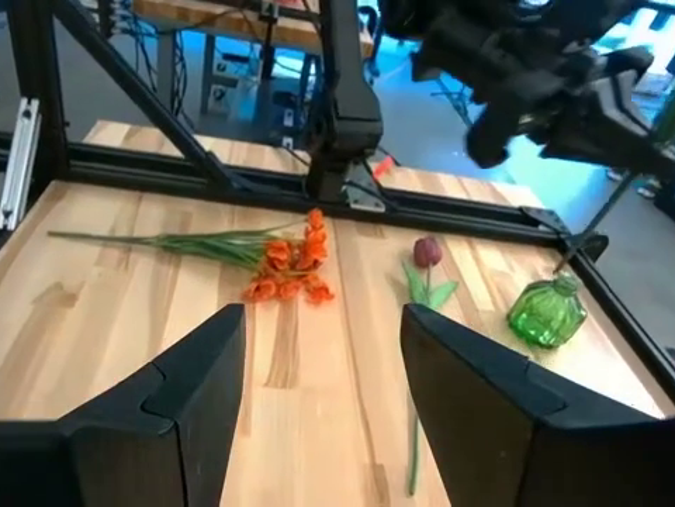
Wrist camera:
(1) Pixel (x=301, y=420) — depth, in m? Reply in plain English.
Solution: Roughly 0.394 m from the viewpoint.
(2) Which one is farther, camera-wise: pixel (x=395, y=389) or pixel (x=124, y=141)? Reply in plain English.
Solution: Pixel (x=124, y=141), by depth.
(3) What depth would a depth sensor at the camera report for pixel (x=305, y=359), in m? Reply in plain English.
Solution: I'd estimate 0.446 m.
(4) Tell me how far into the scene pixel (x=606, y=137) sits, measured from the camera. Give it in m. Reply in plain English.
Solution: The depth is 0.328 m.
(5) the depth at pixel (x=619, y=59), in m? Reply in plain English.
Solution: It's roughly 0.351 m from the lens.
(6) From the camera, how far is pixel (x=172, y=341), in m? Reply in plain English.
Solution: Around 0.422 m.
(7) how far away is pixel (x=172, y=341) from pixel (x=619, y=59)
Give it in m. Reply in plain English.
Solution: Around 0.433 m, point to point.
